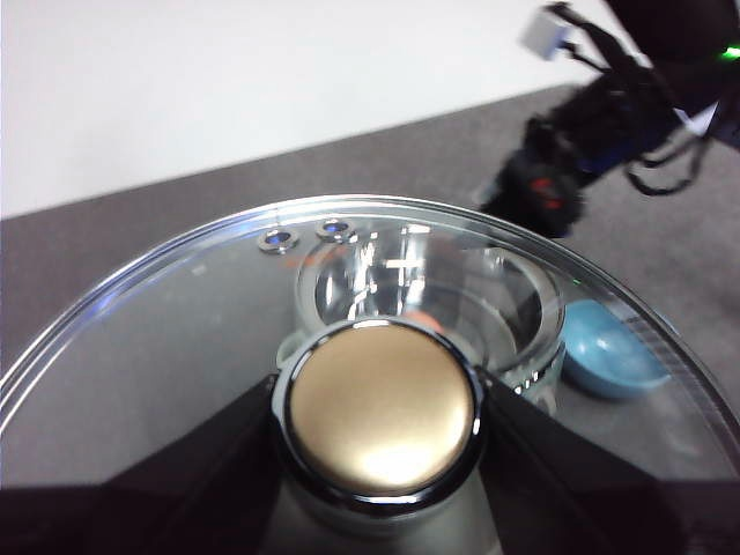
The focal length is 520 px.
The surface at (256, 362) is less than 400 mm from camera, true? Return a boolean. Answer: true
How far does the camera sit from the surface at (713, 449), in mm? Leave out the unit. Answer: 137
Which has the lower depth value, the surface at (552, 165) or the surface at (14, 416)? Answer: surface at (14, 416)
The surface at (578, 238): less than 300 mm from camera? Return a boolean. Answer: false
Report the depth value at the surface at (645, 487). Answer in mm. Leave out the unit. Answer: 61
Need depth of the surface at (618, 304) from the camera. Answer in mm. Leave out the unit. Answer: 171
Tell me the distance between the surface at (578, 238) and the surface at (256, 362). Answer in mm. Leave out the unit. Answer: 651
